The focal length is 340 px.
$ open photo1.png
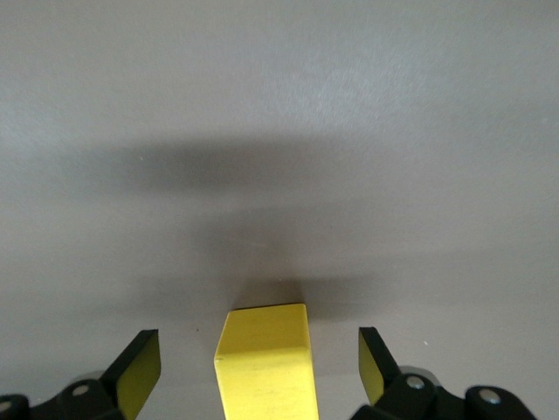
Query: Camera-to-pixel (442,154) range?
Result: Approx. 7.6 in.
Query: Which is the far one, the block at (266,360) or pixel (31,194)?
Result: Pixel (31,194).
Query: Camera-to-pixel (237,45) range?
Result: Approx. 7.1 in.
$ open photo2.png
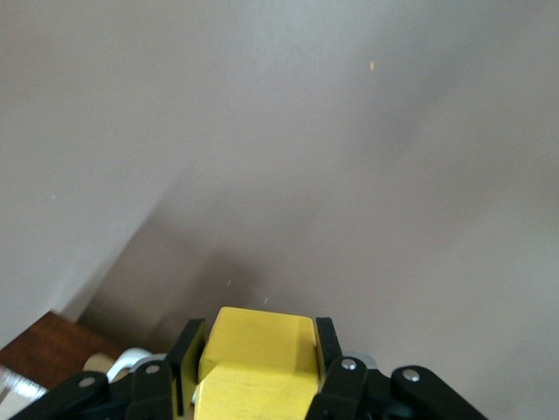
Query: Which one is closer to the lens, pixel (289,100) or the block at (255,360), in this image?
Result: The block at (255,360).
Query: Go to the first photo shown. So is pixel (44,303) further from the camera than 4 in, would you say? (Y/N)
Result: Y.
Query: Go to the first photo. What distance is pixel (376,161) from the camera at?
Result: Approx. 7.6 in.
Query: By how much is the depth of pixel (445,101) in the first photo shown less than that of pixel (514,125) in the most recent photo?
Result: 8.3 in.
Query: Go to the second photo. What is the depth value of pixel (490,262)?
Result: Approx. 17.4 in.
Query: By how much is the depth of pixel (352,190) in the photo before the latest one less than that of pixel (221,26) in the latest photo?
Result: 6.4 in.
